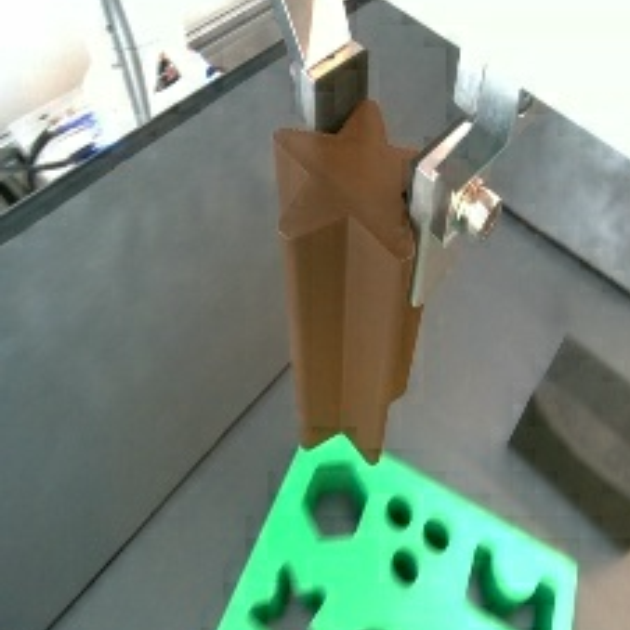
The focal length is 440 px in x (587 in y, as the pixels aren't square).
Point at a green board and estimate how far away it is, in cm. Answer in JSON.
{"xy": [416, 572], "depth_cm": 34.0}
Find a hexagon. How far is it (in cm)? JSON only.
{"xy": [335, 500], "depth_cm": 40.4}
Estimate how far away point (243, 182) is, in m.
0.440
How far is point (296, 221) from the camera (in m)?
0.124
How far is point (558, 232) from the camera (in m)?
0.550
